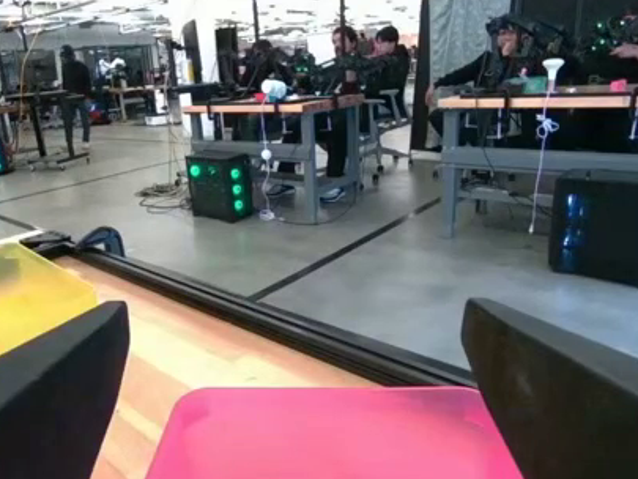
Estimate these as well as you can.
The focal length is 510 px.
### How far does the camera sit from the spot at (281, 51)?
Approximately 3549 millimeters.

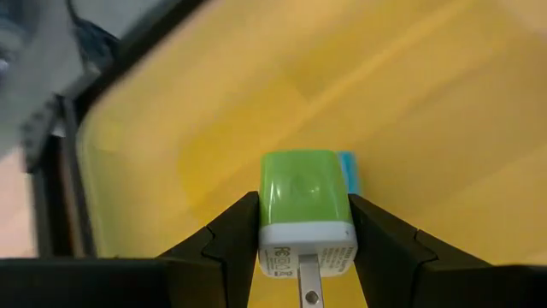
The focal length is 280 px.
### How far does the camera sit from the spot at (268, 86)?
Approximately 205 millimeters.

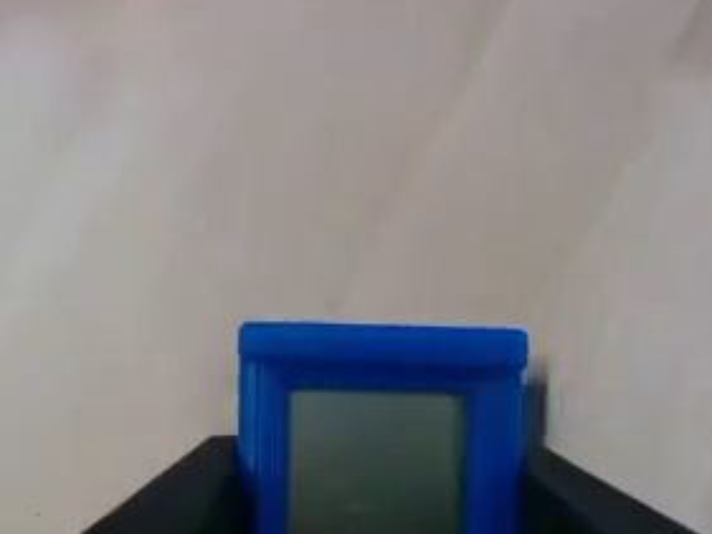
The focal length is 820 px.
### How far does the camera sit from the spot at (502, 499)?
Approximately 95 millimeters.

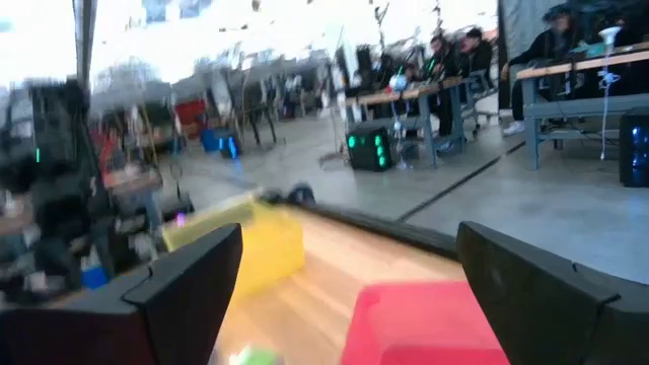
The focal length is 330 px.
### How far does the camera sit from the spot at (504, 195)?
Approximately 2487 millimeters.

